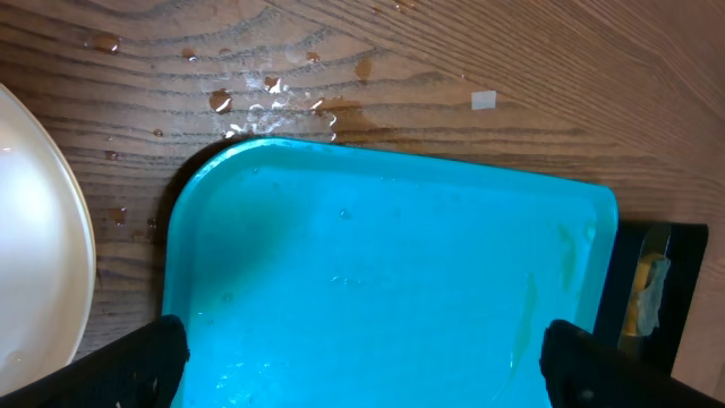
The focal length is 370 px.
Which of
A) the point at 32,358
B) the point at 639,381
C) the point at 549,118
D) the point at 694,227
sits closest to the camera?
the point at 639,381

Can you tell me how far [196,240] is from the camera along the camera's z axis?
18.0 cm

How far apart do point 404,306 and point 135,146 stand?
19.0cm

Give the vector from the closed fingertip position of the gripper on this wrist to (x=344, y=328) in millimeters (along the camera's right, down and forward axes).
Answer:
(-12, 46, 141)

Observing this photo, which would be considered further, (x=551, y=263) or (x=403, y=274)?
(x=551, y=263)

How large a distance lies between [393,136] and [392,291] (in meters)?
0.104

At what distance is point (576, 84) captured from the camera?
0.323 metres

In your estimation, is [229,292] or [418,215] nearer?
[229,292]

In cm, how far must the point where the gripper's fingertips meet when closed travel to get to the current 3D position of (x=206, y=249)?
11.8

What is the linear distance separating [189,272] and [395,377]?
0.169 metres

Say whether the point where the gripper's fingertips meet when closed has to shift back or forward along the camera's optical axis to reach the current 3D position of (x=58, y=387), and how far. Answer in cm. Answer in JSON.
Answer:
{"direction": "back", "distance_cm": 3.6}

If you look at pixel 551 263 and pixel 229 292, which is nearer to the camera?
pixel 229 292

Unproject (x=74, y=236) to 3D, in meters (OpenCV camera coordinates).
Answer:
(-0.114, 0.012, 0.142)

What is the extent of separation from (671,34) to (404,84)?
365mm

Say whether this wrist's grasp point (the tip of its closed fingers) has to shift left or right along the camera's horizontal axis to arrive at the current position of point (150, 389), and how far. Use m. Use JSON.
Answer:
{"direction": "left", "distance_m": 0.047}

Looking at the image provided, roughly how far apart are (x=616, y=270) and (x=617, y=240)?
0.030 m

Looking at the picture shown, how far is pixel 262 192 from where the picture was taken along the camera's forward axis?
0.192m

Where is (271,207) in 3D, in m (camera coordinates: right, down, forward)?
(-0.050, 0.002, 0.196)

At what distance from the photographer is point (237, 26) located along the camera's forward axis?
6.86 inches

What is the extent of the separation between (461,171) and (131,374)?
0.725ft

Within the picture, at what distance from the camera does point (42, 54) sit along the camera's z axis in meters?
0.141

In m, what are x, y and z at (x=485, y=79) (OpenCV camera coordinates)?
(0.087, -0.090, 0.265)

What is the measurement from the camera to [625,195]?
41.1cm

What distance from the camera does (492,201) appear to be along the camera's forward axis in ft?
0.944

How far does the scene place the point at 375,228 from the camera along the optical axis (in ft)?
0.769

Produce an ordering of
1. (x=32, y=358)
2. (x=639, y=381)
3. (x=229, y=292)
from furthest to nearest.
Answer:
1. (x=229, y=292)
2. (x=32, y=358)
3. (x=639, y=381)

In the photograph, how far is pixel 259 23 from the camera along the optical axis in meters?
0.179
